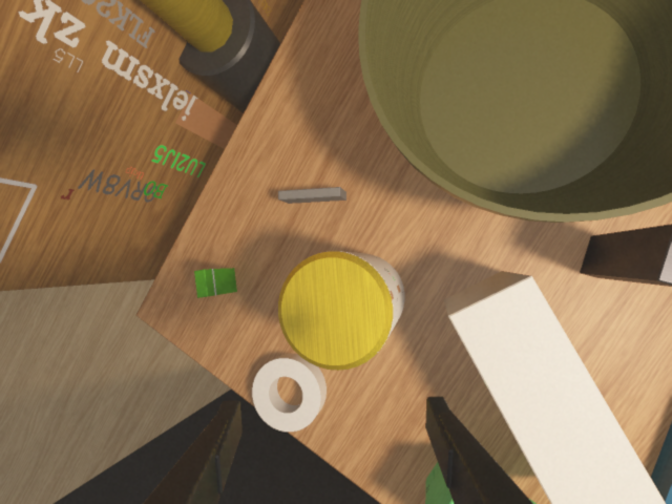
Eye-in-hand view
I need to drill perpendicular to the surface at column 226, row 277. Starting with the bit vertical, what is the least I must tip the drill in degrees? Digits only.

90

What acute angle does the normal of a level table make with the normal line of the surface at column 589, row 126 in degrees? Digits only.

0

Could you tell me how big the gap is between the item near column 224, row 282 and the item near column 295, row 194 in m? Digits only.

0.082

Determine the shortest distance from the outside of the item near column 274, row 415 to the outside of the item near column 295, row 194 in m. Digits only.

0.139

